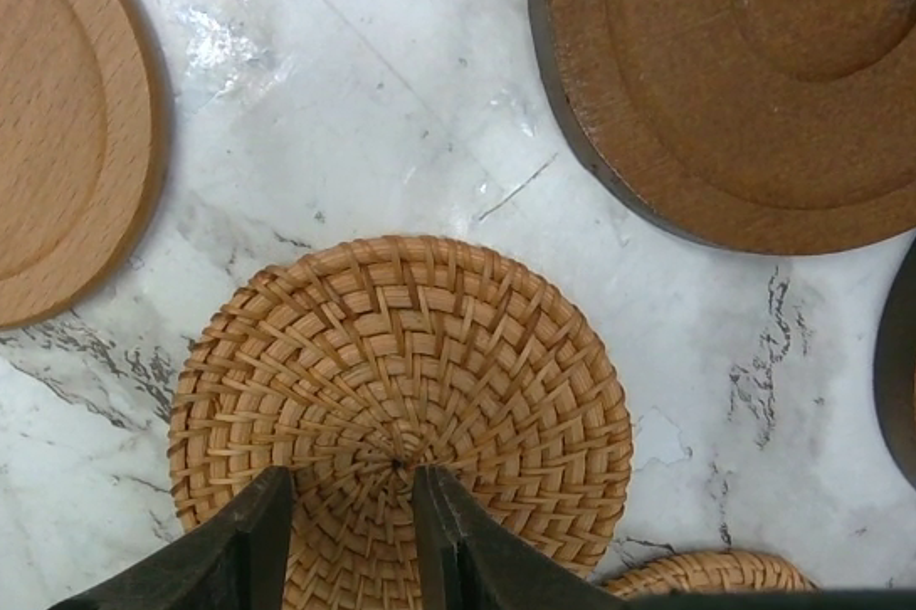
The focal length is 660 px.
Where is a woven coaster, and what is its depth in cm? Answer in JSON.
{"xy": [737, 570], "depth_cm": 16.3}
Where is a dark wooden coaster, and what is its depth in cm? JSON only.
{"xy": [747, 116], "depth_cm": 13.0}
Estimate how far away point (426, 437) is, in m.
0.147
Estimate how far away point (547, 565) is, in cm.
8.9
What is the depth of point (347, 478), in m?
0.150
